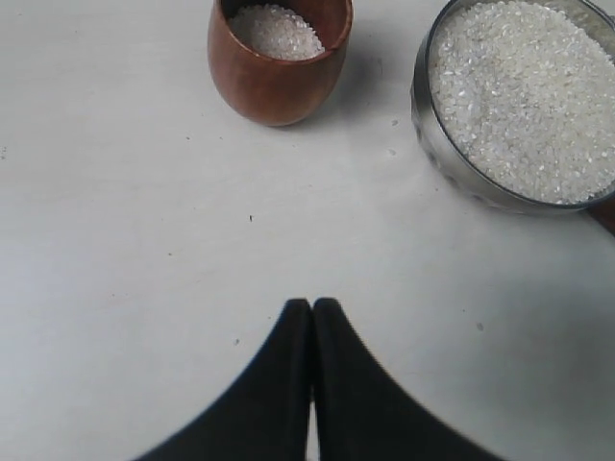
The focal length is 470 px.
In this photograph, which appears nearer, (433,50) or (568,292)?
(433,50)

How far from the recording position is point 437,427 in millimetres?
66

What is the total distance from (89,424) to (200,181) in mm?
139

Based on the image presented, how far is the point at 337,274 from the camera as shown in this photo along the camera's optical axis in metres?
0.282

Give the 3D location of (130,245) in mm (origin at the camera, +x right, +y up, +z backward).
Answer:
(-98, -20, -265)

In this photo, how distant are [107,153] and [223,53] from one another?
3.81 inches

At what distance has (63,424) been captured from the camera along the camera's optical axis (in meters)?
0.236

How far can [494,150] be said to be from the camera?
25.4 centimetres

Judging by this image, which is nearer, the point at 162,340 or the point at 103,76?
the point at 162,340

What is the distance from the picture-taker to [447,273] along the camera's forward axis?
0.968 feet

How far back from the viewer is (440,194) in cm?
30.9

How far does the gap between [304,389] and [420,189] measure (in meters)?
0.244

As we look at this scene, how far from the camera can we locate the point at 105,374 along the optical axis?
0.805 feet

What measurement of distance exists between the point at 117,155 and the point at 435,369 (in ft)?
0.733

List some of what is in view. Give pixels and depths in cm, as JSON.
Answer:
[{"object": "little rice", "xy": [280, 29], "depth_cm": 27.7}, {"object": "cup", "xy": [274, 81], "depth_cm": 23.3}, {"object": "bowl", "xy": [434, 139], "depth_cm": 25.4}]

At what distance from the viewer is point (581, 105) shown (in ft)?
0.915

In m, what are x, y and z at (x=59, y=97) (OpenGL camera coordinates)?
(-0.145, 0.065, -0.280)

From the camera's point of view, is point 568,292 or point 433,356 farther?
point 568,292
